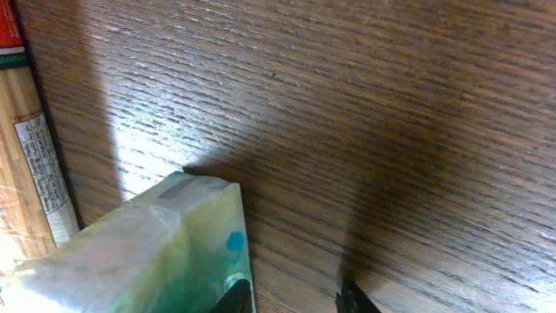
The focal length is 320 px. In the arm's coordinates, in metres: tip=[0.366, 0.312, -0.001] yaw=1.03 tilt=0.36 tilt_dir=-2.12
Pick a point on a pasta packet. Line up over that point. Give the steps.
Pasta packet: at (19, 150)
Spot straight below the gripper: (303, 279)
Error right in the picture ~ -0.091 m
Error up in the picture ~ 0.036 m
Picture right, in the arm's axes = (cos(yaw), sin(yaw)) = (cos(1.03), sin(1.03)) = (0.515, 0.857)
Picture up, in the arm's axes = (-sin(yaw), cos(yaw)) = (-0.857, 0.515)
Move = error right * picture right + error up * picture up = -0.091 * (0.515, 0.857) + 0.036 * (-0.857, 0.515) = (-0.078, -0.059) m
Goal = tip + move = (0.366, 0.312) + (-0.078, -0.059) = (0.288, 0.253) m
Distance to move = sqrt((-0.078)**2 + (-0.059)**2) = 0.098 m
Lined up before moving (within 0.02 m)? 0.098 >= 0.02, so no
